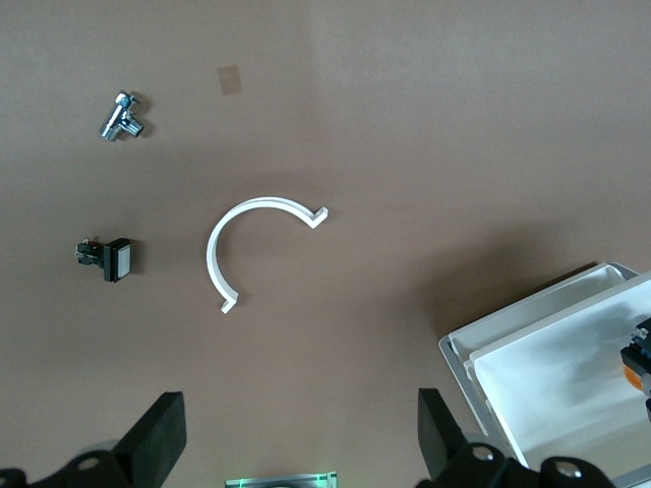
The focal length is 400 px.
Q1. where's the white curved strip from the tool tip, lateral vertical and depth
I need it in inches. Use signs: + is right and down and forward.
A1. -2.6, -3.6, +13.5

